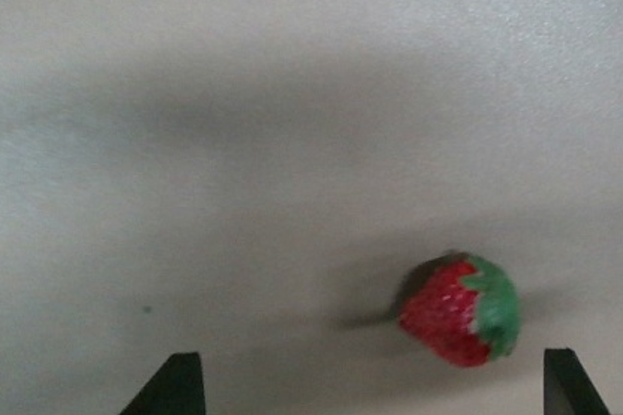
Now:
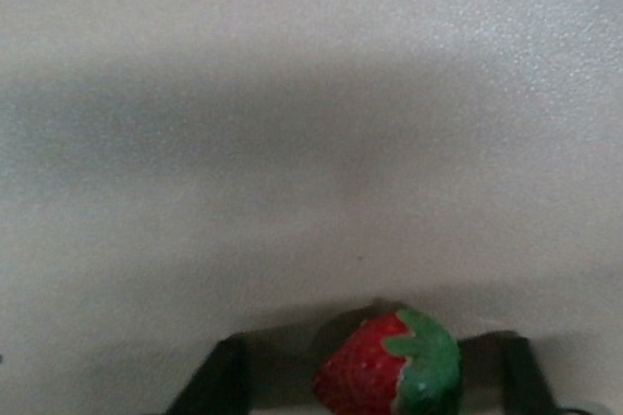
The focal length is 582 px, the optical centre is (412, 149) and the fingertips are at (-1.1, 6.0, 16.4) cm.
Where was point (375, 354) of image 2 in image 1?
[453, 289]
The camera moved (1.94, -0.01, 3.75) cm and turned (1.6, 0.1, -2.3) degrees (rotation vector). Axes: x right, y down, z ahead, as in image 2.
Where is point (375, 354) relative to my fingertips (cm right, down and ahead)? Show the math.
Match in image 1: (453, 289)
Lens distortion: small
Corrected for the turn = (453, 289) rotated by (-1.6, -0.1, 2.3) degrees = (446, 308)
Parallax in x = 446 - 375 = 71 px
Pixels from centre = 446 - 412 = 34 px
Depth = (focal length * move right - pixels from centre * move ahead) / parallax = (582 * 1.94 - 34 * 3.75) / 71 = (1129.08 - 127.5) / 71 = 1001.58 / 71 = 14.1 cm
Right of the camera = (x - centre x) * depth / focal length = (375 - 412) * 14.1 / 582 = -0.9 cm
Down from the camera = (y - centre y) * depth / focal length = (354 - 149) * 14.1 / 582 = 5.0 cm
From the fingertips = (right, down, depth) - fingertips = (-0.9, 5.0, 14.1) - (-1.1, 6.0, 16.4) = (0.2, -1.0, -2.3) cm
Is that point where the fingertips would close? maybe
